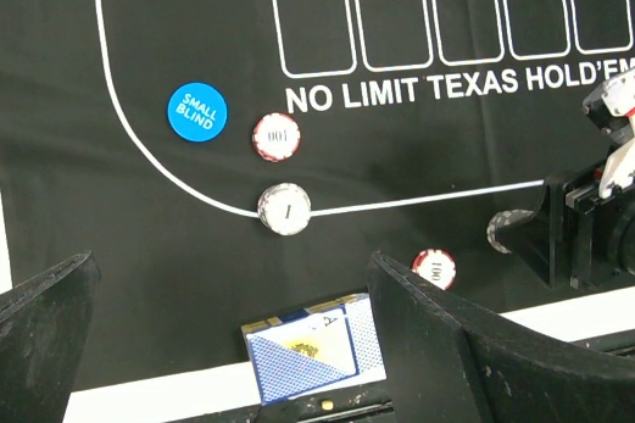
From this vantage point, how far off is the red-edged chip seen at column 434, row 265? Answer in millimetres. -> 446 millimetres.
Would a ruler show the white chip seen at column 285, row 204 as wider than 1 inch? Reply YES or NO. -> YES.
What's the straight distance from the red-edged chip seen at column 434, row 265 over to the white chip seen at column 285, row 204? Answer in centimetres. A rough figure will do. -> 16 centimetres.
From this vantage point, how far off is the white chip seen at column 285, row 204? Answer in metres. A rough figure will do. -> 0.40 metres.
